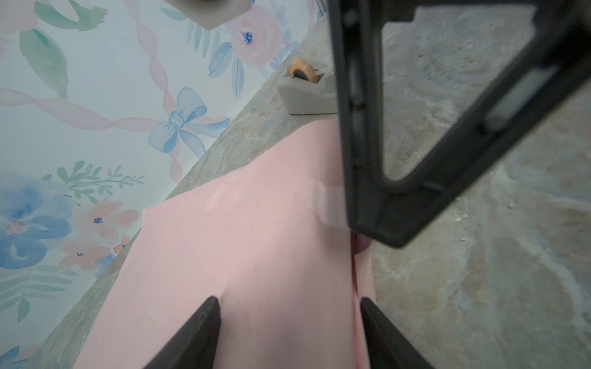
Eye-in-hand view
Q1. how much to nudge the hand left or right for the paper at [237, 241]
(in cm)
A1. 2.9 centimeters to the left

Q2. Determine if the end effector, advanced 6.3 centimeters along its pointing direction, would still be short of the paper. (yes/no)
A2. no

